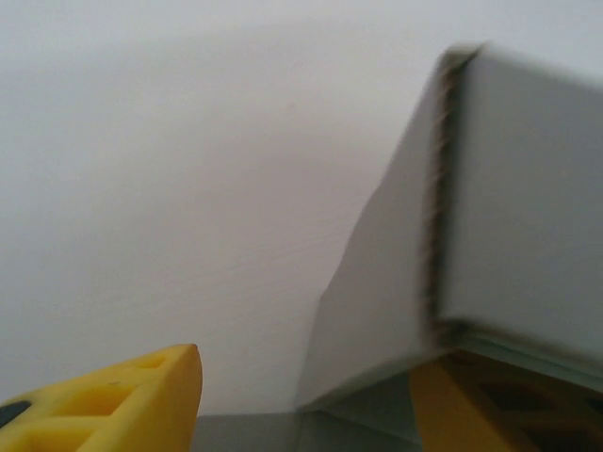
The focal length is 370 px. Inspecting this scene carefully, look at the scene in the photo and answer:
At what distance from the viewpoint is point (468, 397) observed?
0.211ft

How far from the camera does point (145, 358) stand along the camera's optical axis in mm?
82

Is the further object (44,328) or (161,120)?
(161,120)

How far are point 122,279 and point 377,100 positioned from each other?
13.2cm

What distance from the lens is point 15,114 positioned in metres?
0.154

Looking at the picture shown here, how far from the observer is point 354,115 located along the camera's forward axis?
16.6cm

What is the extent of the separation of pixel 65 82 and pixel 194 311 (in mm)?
120

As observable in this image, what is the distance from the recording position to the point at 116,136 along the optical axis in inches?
6.06

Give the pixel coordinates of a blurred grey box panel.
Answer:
[518, 207]

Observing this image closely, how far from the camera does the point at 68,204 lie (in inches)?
5.56

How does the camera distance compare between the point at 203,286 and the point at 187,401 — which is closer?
the point at 187,401

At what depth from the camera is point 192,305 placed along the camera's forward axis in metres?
0.131

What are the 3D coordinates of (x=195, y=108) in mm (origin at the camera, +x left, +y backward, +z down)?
(45, -162, -51)

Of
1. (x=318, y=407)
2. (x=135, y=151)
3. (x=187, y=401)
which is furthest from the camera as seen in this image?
(x=135, y=151)

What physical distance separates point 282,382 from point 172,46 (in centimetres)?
15.6

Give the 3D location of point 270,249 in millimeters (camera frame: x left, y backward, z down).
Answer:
(10, -140, 9)

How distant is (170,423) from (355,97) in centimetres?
14.8

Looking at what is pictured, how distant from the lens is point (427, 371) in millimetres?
82
